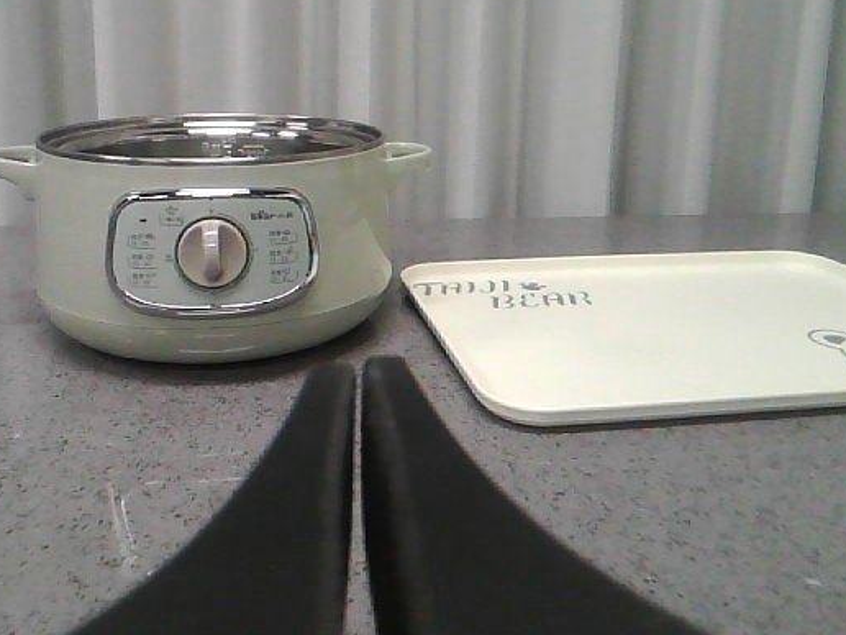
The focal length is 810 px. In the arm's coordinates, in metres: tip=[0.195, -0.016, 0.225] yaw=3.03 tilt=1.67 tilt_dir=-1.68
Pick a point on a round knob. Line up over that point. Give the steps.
Round knob: pixel (213, 253)
Spot straight below the gripper: below the picture
Gap right in the picture: about -0.070 m
Gap up in the picture: about 0.312 m
Picture right, in the arm's axes = (cos(yaw), sin(yaw)) = (cos(3.03), sin(3.03)) = (-0.994, 0.111)
Picture up, in the arm's axes = (-sin(yaw), cos(yaw)) = (-0.111, -0.994)
Move = gap right * picture right + gap up * picture up = -0.070 * (-0.994, 0.111) + 0.312 * (-0.111, -0.994) = (0.035, -0.318) m
New position = tip + move = (0.195, -0.016) + (0.035, -0.318) = (0.230, -0.334) m
Distance to move = sqrt(0.035^2 + (-0.318)^2) = 0.320 m
Lined up before moving (within 0.02 m)? 0.320 >= 0.02, so no
